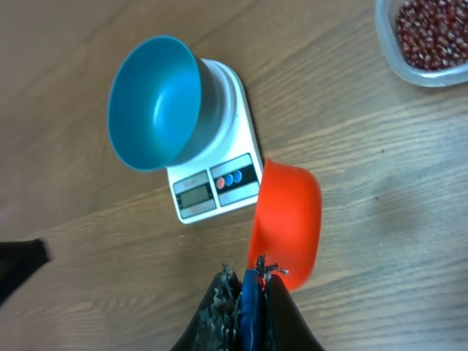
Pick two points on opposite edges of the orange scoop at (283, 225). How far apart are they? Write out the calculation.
Actual size ~ 2.9 cm
Edge pixels: (255, 220), (319, 232)
Size in pixels = sqrt((319 - 255)**2 + (232 - 220)**2) = 65 px
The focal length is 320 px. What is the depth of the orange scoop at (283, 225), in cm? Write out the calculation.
Depth = focal length * actual size / size in pixels = 320 * 2.9 / 65 = 14.3 cm
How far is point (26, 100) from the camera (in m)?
0.79
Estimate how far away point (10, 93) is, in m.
0.81
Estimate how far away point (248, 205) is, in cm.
42.3
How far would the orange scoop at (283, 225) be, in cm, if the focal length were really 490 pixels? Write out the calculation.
Depth = focal length * actual size / size in pixels = 490 * 2.9 / 65 = 21.9 cm
